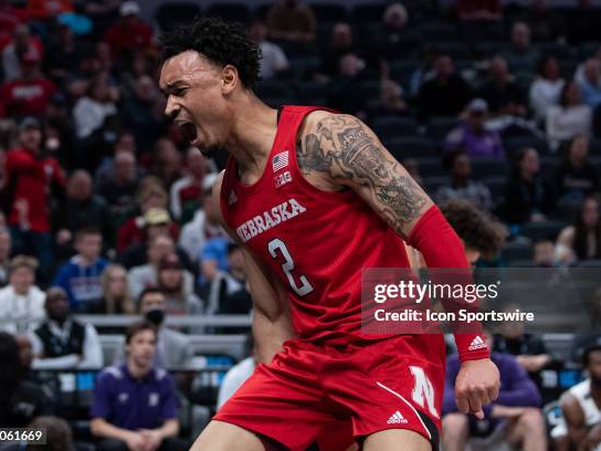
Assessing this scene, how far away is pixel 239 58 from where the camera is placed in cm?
415

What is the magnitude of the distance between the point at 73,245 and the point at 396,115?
4472 mm

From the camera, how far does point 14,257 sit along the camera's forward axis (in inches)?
420

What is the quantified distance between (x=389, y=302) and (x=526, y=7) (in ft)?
43.7

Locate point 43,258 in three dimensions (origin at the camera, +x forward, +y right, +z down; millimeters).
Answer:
(10922, -2354, 299)

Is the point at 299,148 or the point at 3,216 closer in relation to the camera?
the point at 299,148

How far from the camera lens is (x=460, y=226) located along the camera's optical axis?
17.1ft

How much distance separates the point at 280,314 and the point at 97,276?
19.0ft

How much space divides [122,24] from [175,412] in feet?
24.0

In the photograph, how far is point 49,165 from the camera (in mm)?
11219

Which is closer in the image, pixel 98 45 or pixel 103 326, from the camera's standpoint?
pixel 103 326

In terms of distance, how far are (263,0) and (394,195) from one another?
43.4 feet

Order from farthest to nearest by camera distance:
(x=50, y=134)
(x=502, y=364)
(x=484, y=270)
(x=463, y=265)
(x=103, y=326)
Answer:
(x=50, y=134), (x=103, y=326), (x=502, y=364), (x=484, y=270), (x=463, y=265)

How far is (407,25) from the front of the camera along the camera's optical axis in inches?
622

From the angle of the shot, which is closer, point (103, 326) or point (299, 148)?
point (299, 148)

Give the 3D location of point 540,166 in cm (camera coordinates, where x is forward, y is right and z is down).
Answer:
(1309, 264, -65)

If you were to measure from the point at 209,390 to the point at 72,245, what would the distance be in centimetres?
307

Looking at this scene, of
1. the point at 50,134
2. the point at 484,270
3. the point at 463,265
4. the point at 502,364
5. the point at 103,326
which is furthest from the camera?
the point at 50,134

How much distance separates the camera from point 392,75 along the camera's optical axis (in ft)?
48.0

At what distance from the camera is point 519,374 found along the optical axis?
26.1 ft

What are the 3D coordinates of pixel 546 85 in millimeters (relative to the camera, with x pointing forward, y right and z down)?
(14336, 2957, -1681)

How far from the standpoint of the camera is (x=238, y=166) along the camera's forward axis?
14.0 feet

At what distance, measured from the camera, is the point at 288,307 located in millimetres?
4379
